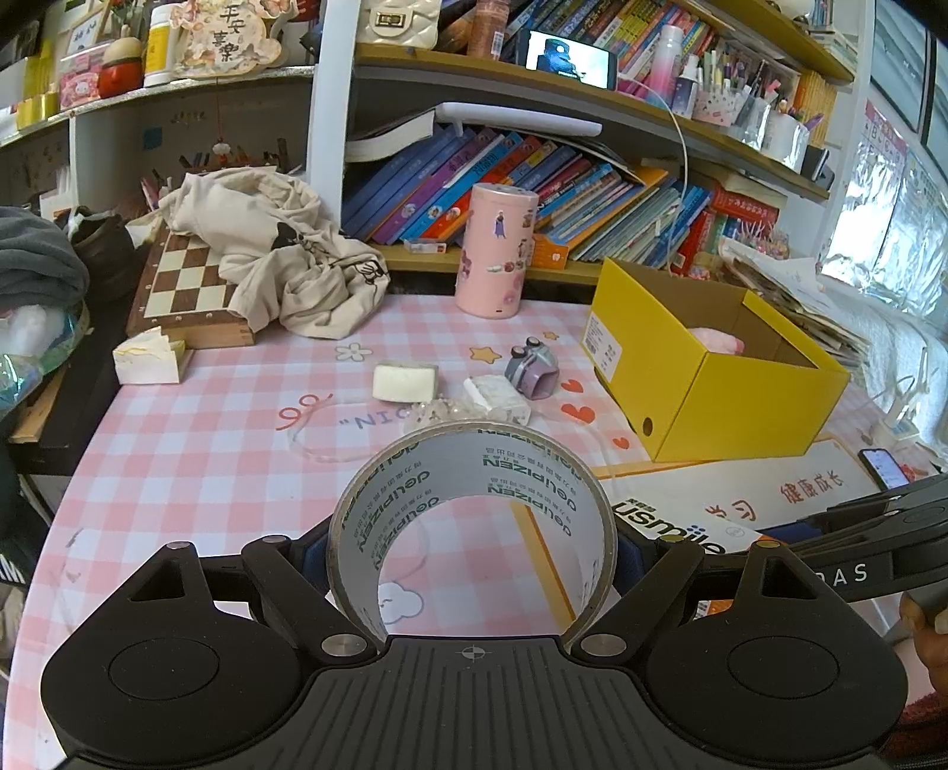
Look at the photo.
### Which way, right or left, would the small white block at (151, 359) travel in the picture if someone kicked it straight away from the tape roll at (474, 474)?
left

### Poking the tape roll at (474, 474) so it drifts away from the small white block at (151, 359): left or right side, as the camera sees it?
left

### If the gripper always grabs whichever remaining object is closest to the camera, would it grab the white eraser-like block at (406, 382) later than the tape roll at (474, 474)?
yes

